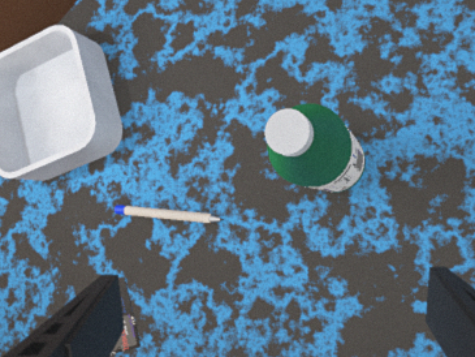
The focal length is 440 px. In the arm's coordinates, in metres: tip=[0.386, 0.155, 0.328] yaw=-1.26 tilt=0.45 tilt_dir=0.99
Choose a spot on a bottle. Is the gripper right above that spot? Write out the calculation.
Bottle: pixel (320, 151)
Spot straight below the gripper: (370, 233)
Offset right in the image ≈ -0.018 m
Offset up in the image ≈ 0.067 m
Image right, in the arm's axes = (cos(yaw), sin(yaw)) = (cos(-1.26), sin(-1.26)) = (0.306, -0.952)
Image up, in the arm's axes = (-sin(yaw), cos(yaw)) = (0.952, 0.306)
Move = offset right × image right + offset up × image up = -0.018 × (0.306, -0.952) + 0.067 × (0.952, 0.306) = (0.058, 0.038) m
Goal = tip + move = (0.386, 0.155) + (0.058, 0.038) = (0.444, 0.193) m
Distance to move = √(0.058² + 0.038²) = 0.069 m
Lined up (within 0.02 m)? 0.069 ≥ 0.02, so no
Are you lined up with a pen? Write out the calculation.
Pen: pixel (167, 214)
Spot straight below the gripper: (370, 233)
Offset right in the image ≈ -0.233 m
Offset up in the image ≈ 0.024 m
Image right, in the arm's axes = (cos(yaw), sin(yaw)) = (cos(-1.26), sin(-1.26)) = (0.306, -0.952)
Image up, in the arm's axes = (-sin(yaw), cos(yaw)) = (0.952, 0.306)
Move = offset right × image right + offset up × image up = -0.233 × (0.306, -0.952) + 0.024 × (0.952, 0.306) = (-0.048, 0.229) m
Goal = tip + move = (0.386, 0.155) + (-0.048, 0.229) = (0.338, 0.384) m
Distance to move = √((-0.048)² + 0.229²) = 0.234 m
Lined up (within 0.02 m)? 0.234 ≥ 0.02, so no
